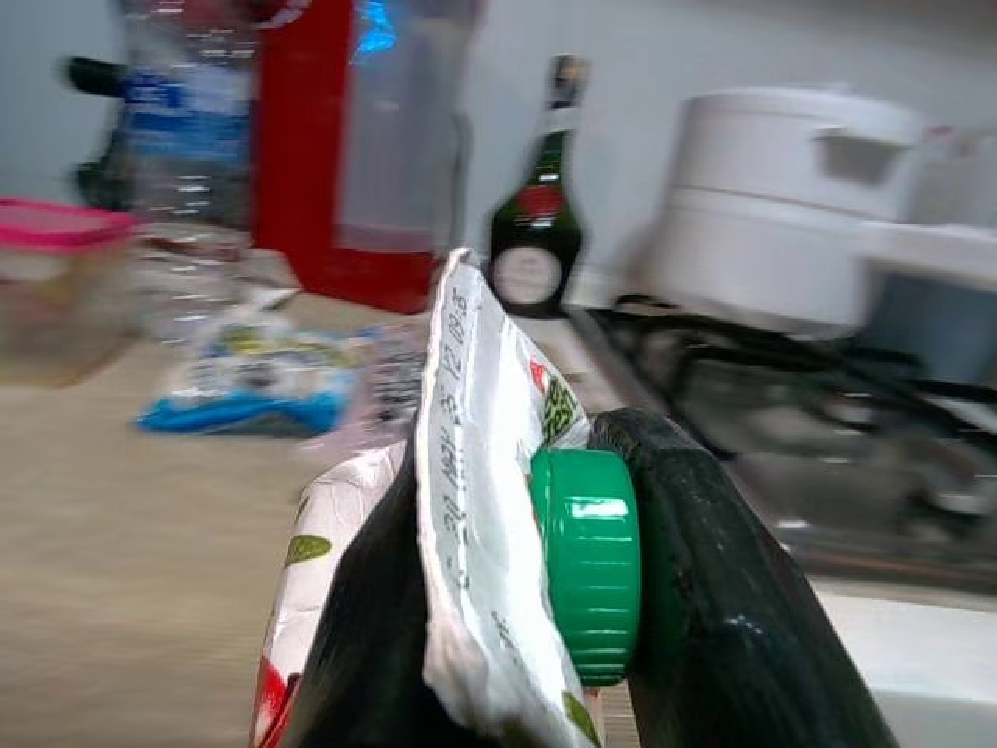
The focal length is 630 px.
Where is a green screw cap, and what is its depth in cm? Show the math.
Location: (588, 566)
Edges: (574, 449), (618, 684)
Span in the image = sqrt((618 - 574)^2 + (684 - 449)^2) = 239 px
True span: about 2.6 cm
Distance from the camera = focal length * true span / span in the image = 630 * 2.6 / 239 = 6.9 cm
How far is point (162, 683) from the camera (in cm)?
15.9
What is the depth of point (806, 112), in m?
0.445
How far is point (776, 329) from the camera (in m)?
0.480
